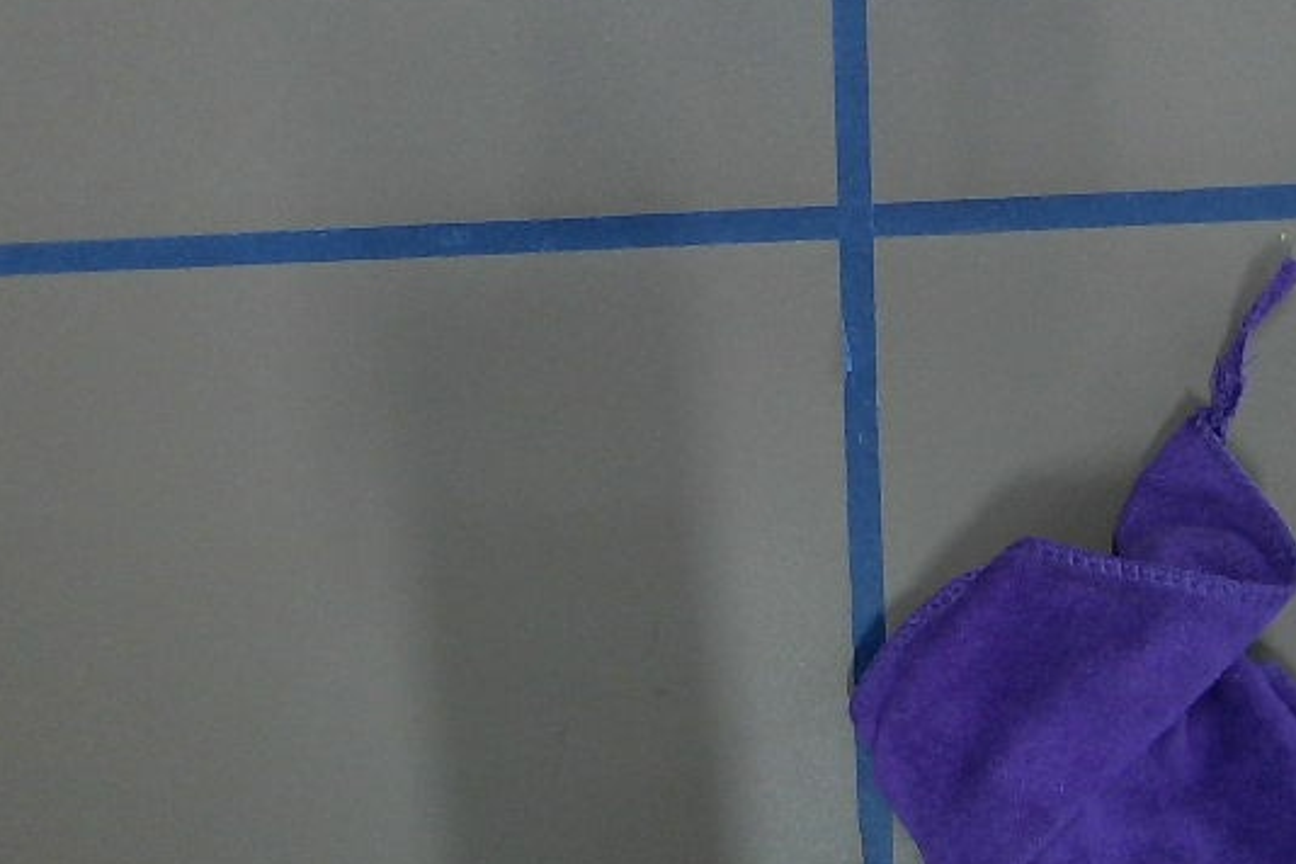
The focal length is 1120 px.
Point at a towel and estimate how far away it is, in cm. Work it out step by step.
Location: (1132, 746)
Opposite edges: (871, 665), (1294, 593)
Size in the image = √((1294 − 871)² + (665 − 593)²) = 429 px
Real size ≈ 11.3 cm
Distance = focal length × real size ÷ size in the image = 1120 × 11.3 ÷ 429 = 29.5 cm
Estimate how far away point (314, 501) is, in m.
0.34
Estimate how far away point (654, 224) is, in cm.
33.4
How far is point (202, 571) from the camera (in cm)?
34.7
